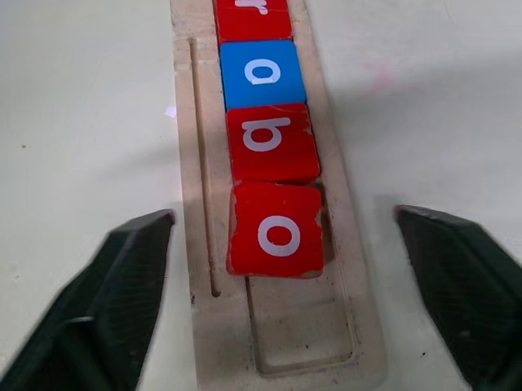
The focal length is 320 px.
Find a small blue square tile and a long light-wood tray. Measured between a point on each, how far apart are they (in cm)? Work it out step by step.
Small blue square tile: pixel (262, 69), depth: about 13.3 cm
Long light-wood tray: pixel (274, 334), depth: about 10.8 cm
Offset in the image plane: about 9.9 cm
Depth offset = 13.3 - 10.8 = 2.5 cm
Distance = sqrt(offset in the image plane^2 + depth offset^2) = sqrt(9.9^2 + 2.5^2) = 10.2 cm
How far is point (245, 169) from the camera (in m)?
0.12
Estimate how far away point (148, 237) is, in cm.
8.1
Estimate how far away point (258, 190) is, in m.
0.11
